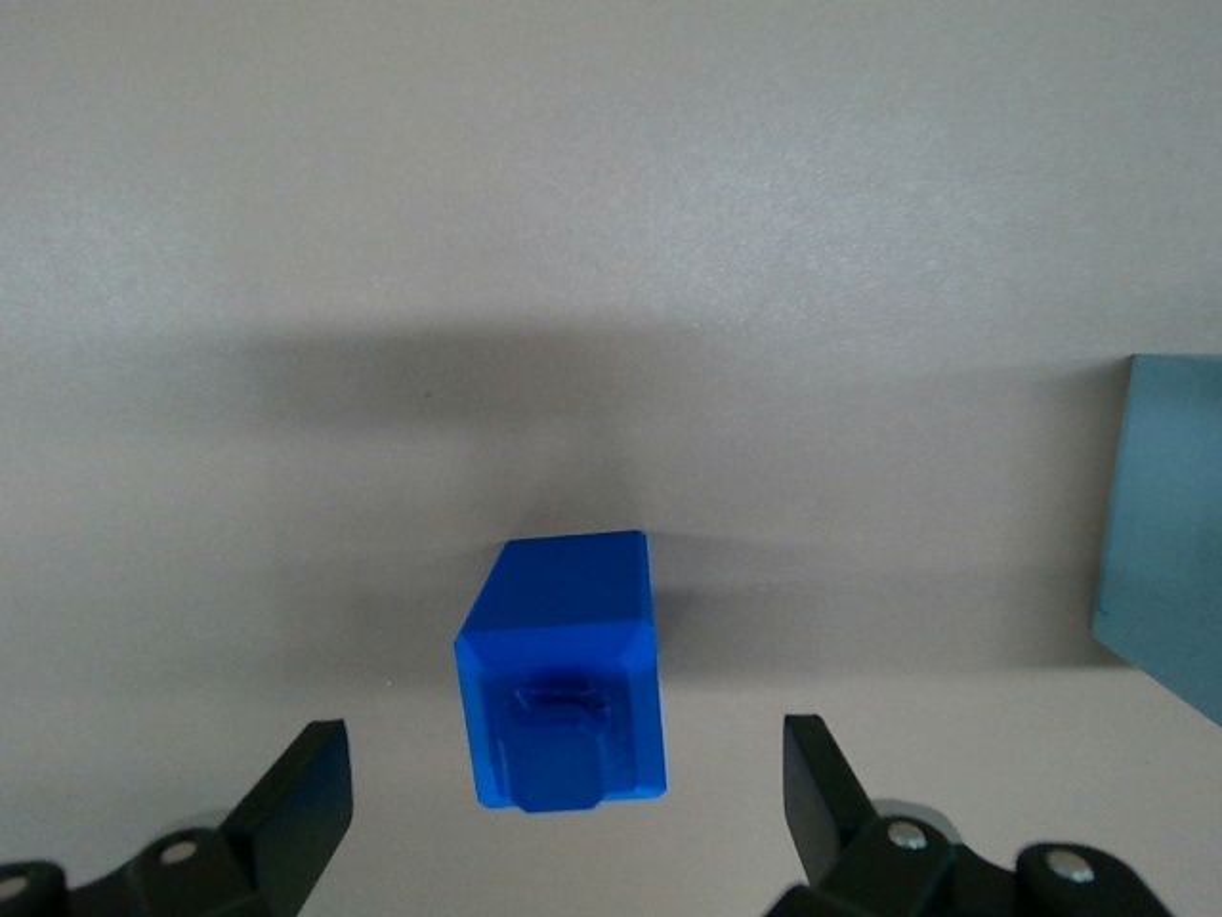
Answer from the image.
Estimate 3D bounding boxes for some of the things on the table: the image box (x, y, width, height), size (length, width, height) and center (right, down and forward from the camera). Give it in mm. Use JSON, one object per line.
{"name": "blue plastic box", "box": [454, 531, 212, 281], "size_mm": [44, 43, 85], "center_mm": [-10, 51, 196]}

